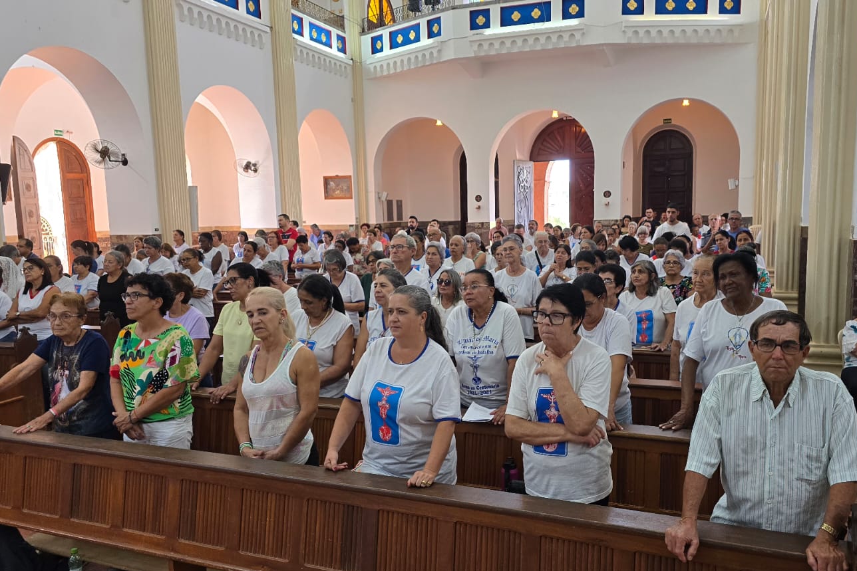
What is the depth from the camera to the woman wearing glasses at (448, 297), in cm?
462.9
